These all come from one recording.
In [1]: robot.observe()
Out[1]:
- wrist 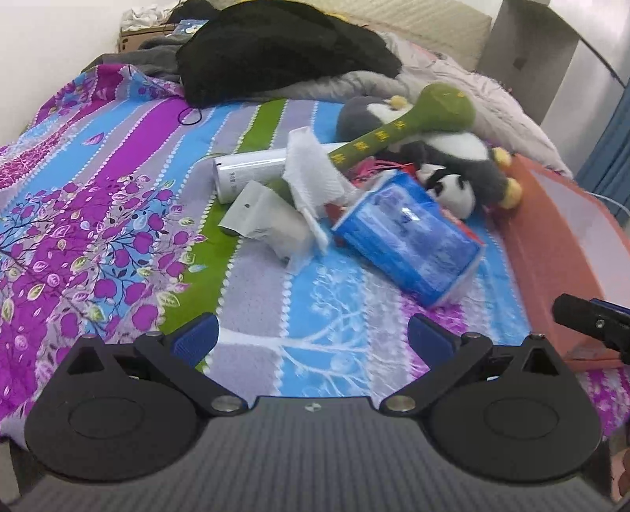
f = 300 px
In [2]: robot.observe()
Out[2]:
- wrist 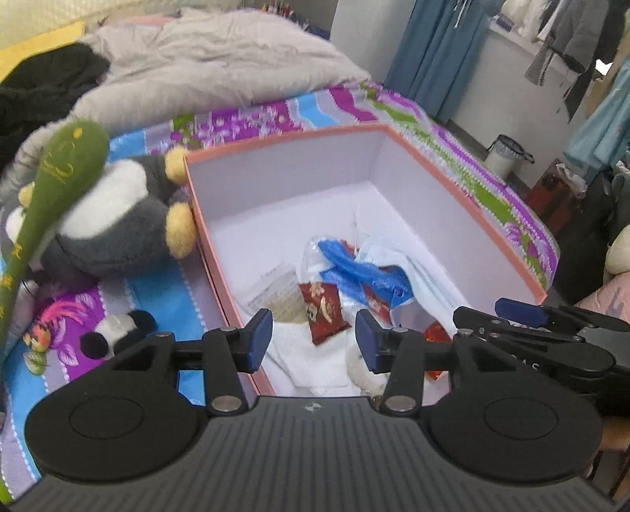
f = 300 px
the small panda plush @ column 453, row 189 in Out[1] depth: 31 cm
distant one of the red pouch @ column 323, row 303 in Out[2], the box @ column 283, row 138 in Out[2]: the box
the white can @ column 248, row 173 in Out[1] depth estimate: 33 cm
